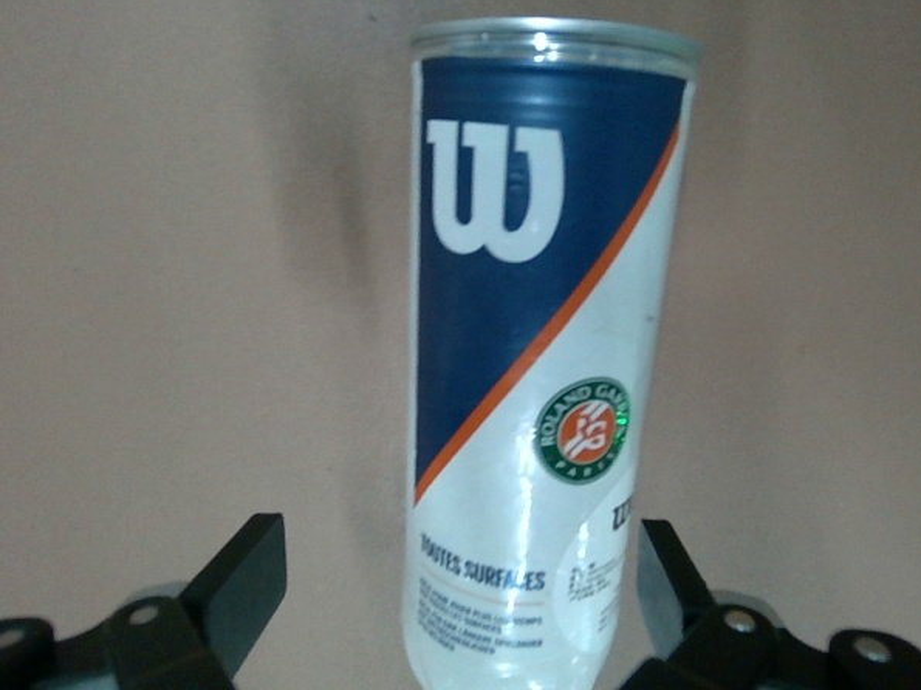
(1) Sideways adjustment for the can at x=551, y=121?
Solution: right 21 millimetres
(2) Determine the vertical component, in the gripper camera image, of the can at x=551, y=121's offset from the gripper's pointing line.
Solution: up 109 millimetres
